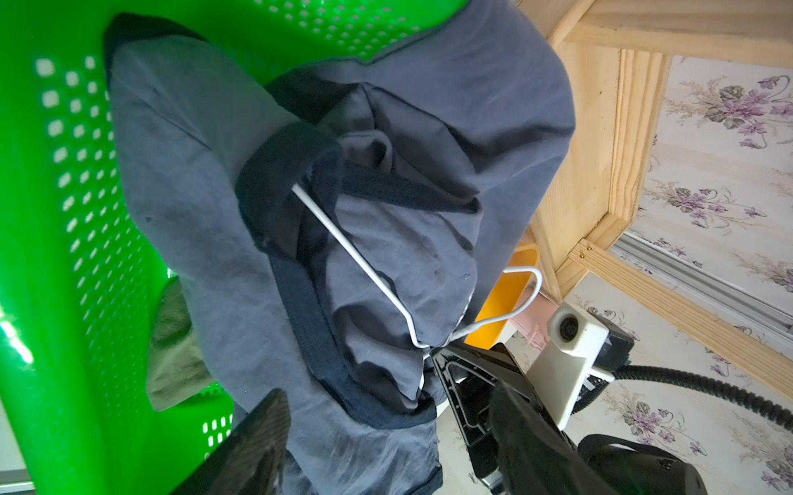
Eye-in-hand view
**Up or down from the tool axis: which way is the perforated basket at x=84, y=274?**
up

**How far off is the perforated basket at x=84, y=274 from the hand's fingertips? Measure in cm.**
11.8

